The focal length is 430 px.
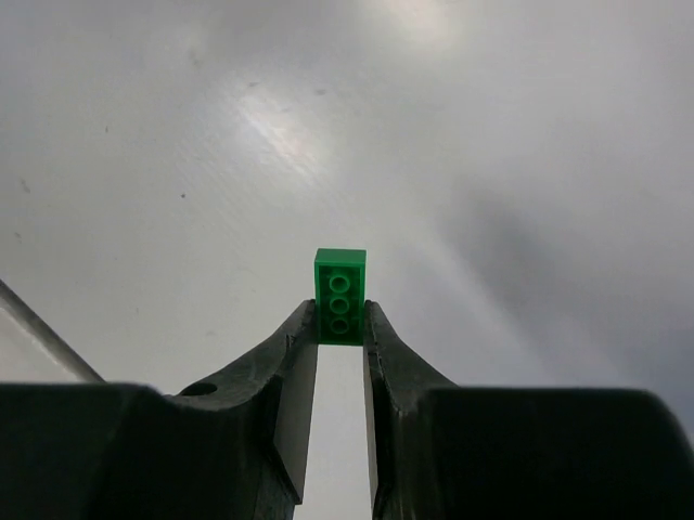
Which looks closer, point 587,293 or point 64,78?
point 587,293

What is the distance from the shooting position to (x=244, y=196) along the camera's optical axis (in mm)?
269

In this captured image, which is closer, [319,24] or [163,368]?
[319,24]

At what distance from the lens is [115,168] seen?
281mm

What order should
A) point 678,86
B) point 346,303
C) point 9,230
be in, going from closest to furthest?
point 346,303 → point 678,86 → point 9,230

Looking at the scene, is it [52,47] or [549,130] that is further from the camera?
[52,47]

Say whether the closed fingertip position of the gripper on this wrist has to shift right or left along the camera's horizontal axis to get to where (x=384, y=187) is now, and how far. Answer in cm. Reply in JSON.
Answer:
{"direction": "right", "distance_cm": 2.2}

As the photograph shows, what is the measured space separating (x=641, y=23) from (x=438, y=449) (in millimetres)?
249

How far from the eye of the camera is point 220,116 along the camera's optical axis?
0.841ft

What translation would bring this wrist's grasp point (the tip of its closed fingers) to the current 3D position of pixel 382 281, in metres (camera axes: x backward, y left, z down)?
(-0.118, -0.022, -0.004)

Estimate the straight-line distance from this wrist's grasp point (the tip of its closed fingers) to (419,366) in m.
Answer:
0.06

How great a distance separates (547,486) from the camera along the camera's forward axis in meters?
0.03

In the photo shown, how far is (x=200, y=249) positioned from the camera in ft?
0.94

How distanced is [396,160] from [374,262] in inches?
2.49

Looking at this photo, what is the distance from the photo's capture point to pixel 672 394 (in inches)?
9.91

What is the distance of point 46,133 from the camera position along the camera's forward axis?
0.932 ft

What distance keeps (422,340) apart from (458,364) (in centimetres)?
2.8

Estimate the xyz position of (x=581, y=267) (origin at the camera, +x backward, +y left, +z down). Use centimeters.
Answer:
(-24.1, -12.8, 0.5)

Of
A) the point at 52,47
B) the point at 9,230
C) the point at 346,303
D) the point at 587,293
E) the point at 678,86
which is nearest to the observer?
the point at 346,303

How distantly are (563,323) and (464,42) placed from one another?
168 mm

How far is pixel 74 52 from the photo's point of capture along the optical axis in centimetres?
26.3

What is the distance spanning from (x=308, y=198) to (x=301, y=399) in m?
0.20

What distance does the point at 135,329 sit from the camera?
319 millimetres

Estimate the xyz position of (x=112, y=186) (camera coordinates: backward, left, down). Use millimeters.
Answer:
(-286, 165, -48)

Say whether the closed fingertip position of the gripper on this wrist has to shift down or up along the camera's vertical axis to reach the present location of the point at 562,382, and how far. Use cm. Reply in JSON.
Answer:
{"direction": "down", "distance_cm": 6.0}

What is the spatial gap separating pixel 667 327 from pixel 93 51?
38.0cm

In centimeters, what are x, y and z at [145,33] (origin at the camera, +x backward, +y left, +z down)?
(-25.0, 12.5, -13.4)
